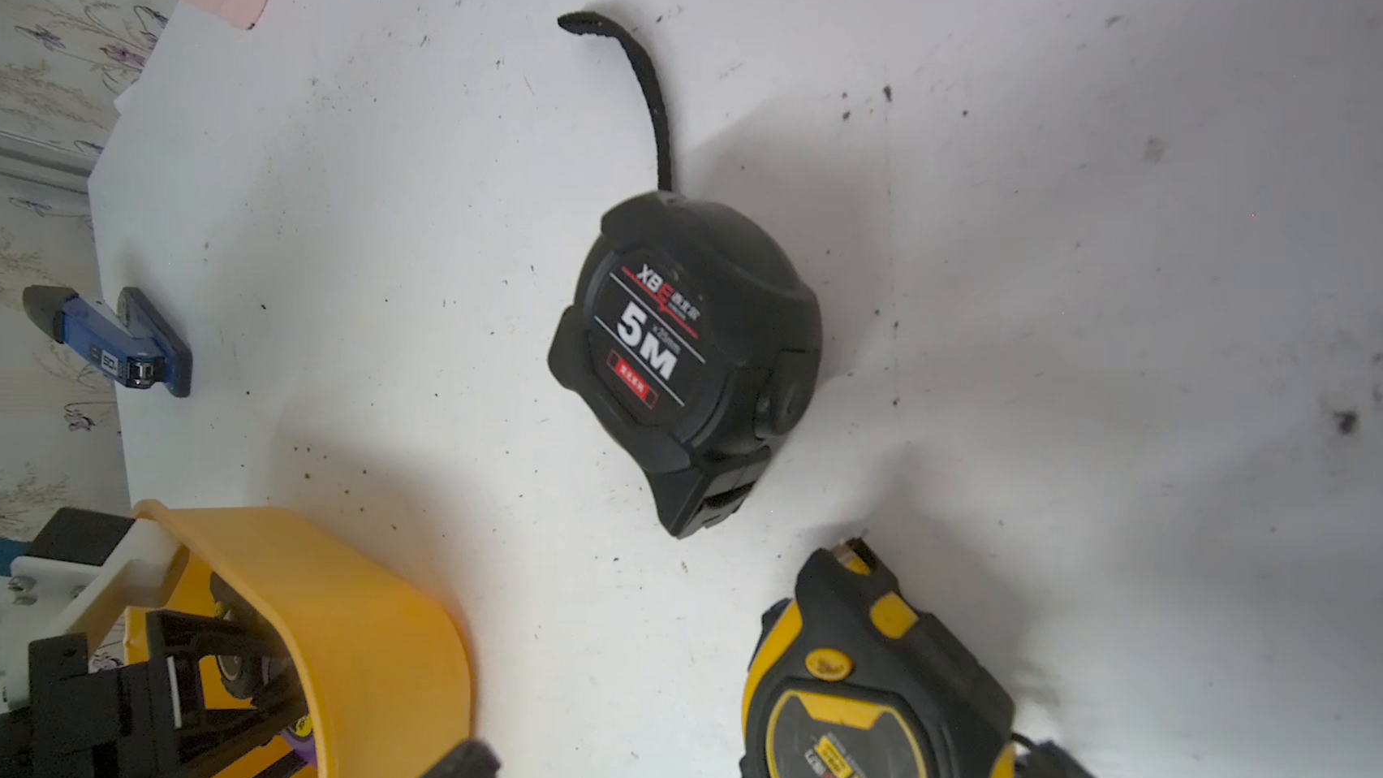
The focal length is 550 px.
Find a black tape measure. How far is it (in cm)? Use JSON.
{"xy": [687, 358], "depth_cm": 13.2}
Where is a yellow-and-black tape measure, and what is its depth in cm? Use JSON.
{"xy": [872, 737], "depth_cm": 12.1}
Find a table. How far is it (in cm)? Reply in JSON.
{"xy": [1140, 315], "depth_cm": 11.9}
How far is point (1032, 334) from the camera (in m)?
0.13
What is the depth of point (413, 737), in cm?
21.8
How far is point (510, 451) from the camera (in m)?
0.23
